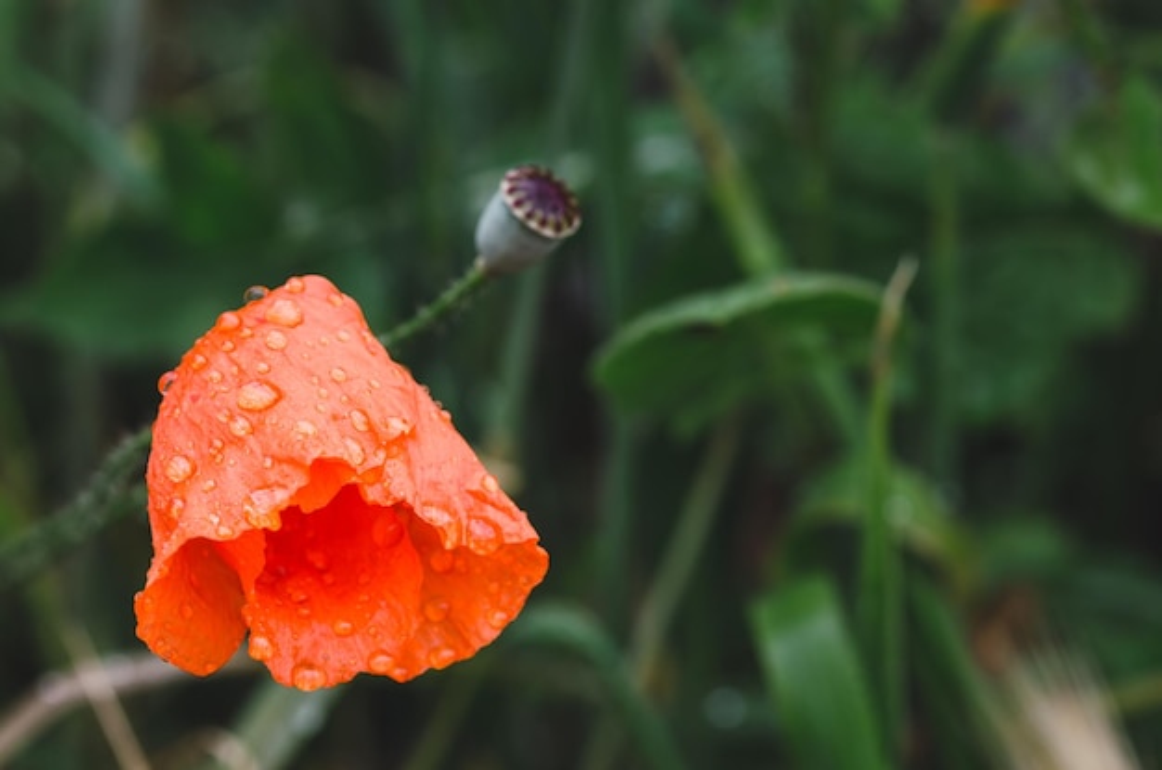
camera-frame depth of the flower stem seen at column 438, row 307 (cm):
34.9
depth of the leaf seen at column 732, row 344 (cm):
45.5
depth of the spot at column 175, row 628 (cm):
32.3
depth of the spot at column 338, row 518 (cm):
34.1
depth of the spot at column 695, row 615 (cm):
51.4
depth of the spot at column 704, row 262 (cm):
50.4
